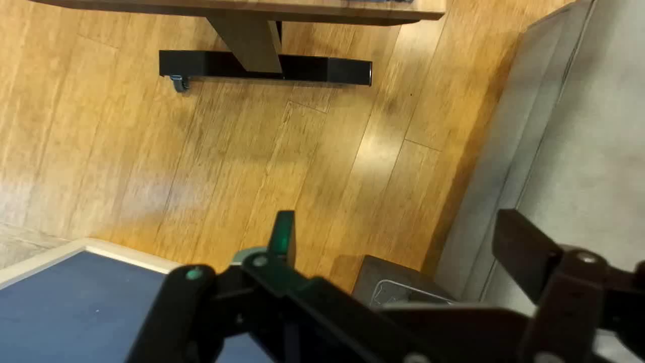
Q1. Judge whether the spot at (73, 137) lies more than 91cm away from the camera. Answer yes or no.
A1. Yes.

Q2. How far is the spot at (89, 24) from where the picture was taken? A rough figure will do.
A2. 112cm.

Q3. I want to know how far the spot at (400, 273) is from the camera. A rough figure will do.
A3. 113cm.

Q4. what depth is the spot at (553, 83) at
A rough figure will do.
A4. 96cm.

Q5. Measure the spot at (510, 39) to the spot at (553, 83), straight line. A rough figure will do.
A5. 32cm.

